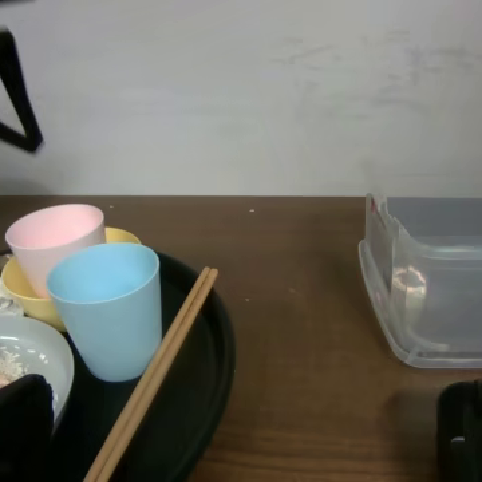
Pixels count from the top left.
The vertical direction in the picture that takes the black tray at (177, 427) to the bowl at (38, 307) is up.
Measured along the camera's axes, the move that sends the chopstick at (145, 390) to where the black tray at (177, 427) is comes to 2.3 centimetres right, 2.2 centimetres down and 0.8 centimetres back.
To reach the black tray at (177, 427), the bowl at (38, 307) would have to move horizontally in the image, toward the right.
